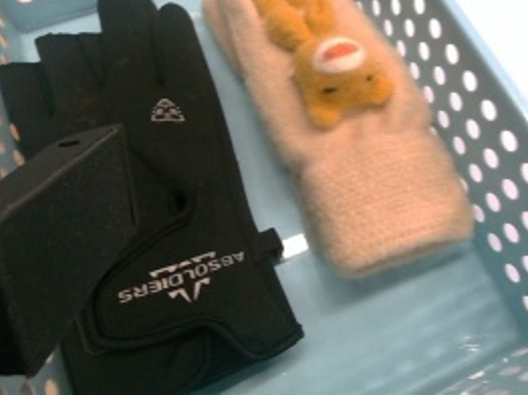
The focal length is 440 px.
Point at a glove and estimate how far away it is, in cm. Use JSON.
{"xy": [363, 154], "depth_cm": 19.1}
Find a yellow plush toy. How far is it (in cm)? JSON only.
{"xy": [343, 81], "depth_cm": 19.0}
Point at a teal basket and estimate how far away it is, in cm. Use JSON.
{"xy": [502, 317], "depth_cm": 20.3}
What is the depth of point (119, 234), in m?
0.087
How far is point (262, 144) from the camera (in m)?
0.234
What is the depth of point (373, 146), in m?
0.192
